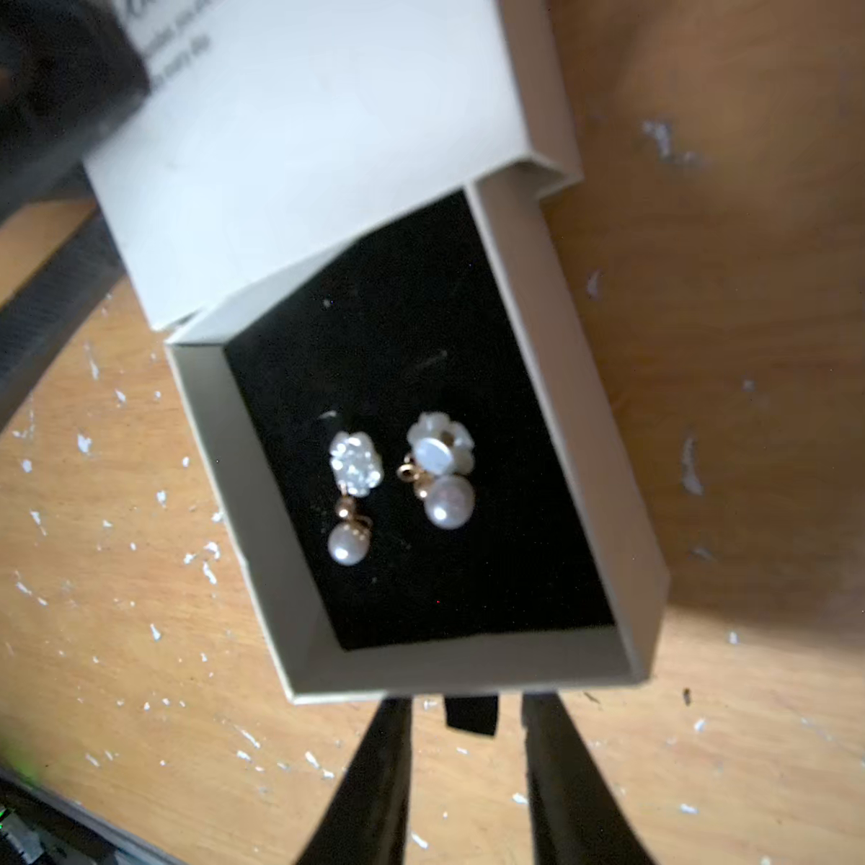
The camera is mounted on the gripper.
For the TCP to aim directly at the white box at (308, 149), the required in-plane correction is 2.2 centimeters left and 9.0 centimeters up.
The axial distance from the jaws to the earrings at (441, 468) is 2.6 centimeters.
The axial distance from the jaws to the white box at (308, 149) is 1.9 centimeters.
I need to move sideways to line up with the earrings at (441, 468), and the move is 0.3 centimeters left.
Aiming the end effector at the earrings at (441, 468) requires, in the camera image, a move up.
